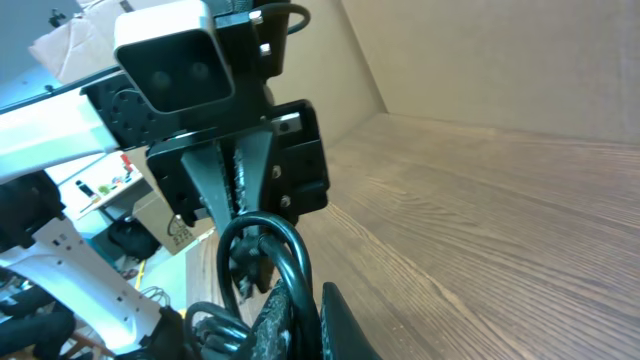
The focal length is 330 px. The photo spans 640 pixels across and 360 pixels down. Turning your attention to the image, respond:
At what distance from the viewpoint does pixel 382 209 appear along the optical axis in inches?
27.25

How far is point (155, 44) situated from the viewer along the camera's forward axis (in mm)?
135

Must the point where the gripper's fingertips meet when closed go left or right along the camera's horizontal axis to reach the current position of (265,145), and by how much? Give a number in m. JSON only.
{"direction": "left", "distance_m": 0.026}

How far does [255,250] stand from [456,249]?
17.99 inches

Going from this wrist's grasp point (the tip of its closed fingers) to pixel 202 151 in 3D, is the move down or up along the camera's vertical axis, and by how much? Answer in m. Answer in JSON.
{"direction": "up", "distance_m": 0.049}

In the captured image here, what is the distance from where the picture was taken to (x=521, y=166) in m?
0.59

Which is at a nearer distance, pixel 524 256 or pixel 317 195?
pixel 317 195

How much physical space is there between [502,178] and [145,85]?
23.82 inches

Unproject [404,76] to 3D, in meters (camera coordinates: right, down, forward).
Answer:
(0.250, -0.291, 0.928)

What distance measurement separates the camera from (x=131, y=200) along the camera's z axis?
11.690 ft

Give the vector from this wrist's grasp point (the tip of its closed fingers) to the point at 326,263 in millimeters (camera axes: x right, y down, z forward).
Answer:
(18, 133, 545)

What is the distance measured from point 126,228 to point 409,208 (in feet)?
12.13

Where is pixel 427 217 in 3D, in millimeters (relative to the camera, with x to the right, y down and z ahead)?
(205, 73, 604)

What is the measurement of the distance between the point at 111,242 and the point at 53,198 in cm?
387.5

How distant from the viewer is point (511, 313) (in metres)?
0.39

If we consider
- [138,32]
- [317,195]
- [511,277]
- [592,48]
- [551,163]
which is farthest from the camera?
[551,163]

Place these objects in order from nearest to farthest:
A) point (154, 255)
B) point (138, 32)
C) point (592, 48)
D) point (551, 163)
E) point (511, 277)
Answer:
point (138, 32), point (511, 277), point (592, 48), point (551, 163), point (154, 255)

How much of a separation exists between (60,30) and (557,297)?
1150mm

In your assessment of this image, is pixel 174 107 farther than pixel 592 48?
No

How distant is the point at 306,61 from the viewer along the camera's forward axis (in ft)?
3.45

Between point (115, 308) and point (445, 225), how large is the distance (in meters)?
0.51

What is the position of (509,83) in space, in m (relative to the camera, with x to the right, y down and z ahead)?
(0.378, -0.187, 0.635)

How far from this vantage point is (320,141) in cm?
20.3

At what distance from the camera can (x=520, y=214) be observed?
50.3 cm

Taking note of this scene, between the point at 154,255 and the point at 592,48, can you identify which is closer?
the point at 592,48

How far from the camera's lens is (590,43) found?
47.5 cm

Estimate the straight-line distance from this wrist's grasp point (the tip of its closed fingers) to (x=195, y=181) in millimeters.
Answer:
94
